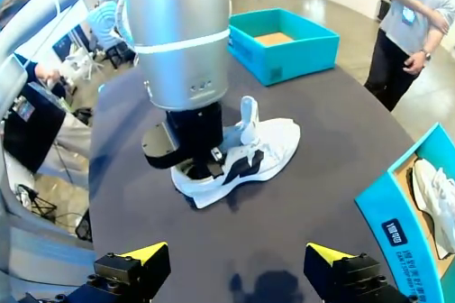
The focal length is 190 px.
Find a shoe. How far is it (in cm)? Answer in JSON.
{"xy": [258, 149], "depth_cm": 35.5}
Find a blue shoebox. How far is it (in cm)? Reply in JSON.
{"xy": [310, 50], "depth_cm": 45.7}
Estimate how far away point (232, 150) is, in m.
0.32
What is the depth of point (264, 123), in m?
0.40
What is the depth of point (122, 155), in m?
0.50
